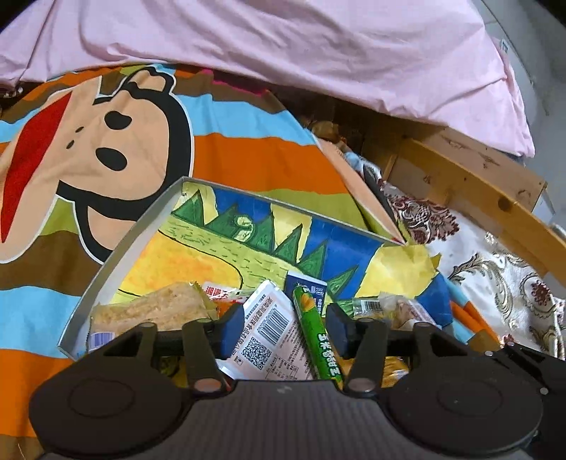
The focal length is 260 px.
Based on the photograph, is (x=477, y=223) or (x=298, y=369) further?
(x=477, y=223)

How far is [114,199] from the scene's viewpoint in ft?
0.83

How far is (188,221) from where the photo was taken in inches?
11.46

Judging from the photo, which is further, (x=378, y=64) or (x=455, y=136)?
(x=455, y=136)

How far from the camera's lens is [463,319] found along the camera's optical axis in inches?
9.44

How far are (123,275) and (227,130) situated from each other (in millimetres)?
246

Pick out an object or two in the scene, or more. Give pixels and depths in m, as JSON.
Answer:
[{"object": "green corn stick", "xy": [317, 334], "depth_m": 0.197}, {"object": "crumbly beige bar", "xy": [156, 311], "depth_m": 0.172}, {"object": "monkey-print blanket", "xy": [106, 142], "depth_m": 0.258}, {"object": "shallow box", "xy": [138, 230], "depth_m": 0.238}, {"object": "white barcoded packet", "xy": [274, 336], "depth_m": 0.198}]

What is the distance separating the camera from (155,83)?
32.4 cm

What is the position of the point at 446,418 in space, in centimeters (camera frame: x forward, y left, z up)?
(4.0, -3.5, -3.7)

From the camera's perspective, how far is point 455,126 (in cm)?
45.0

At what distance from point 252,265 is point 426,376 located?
0.758ft

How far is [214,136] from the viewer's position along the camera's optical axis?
0.34 m

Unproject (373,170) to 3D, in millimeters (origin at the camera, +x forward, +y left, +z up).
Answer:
(507, -182, 158)

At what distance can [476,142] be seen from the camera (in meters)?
0.40

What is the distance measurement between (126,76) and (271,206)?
0.33m

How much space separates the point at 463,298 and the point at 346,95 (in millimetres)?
407

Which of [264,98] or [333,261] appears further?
[264,98]

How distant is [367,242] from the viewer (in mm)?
320
